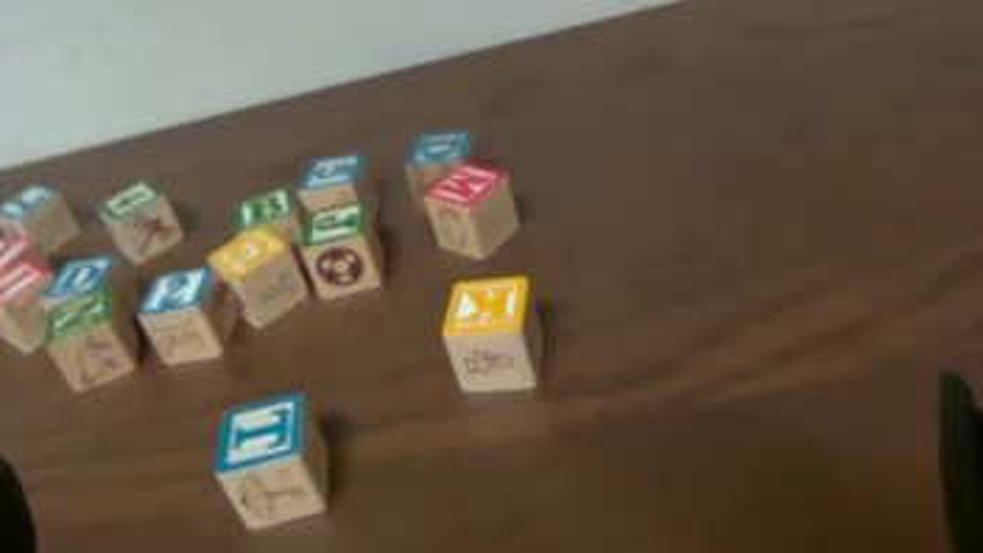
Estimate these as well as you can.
If the block seen at (275, 473) were pushed directly toward the centre of the photo, which way would it move in the image, left or right?
[A] left
[B] right
-> B
To put the block seen at (275, 473) dead centre, is aiming the camera a bit more to the left the correct fix?
[A] no
[B] yes
-> B
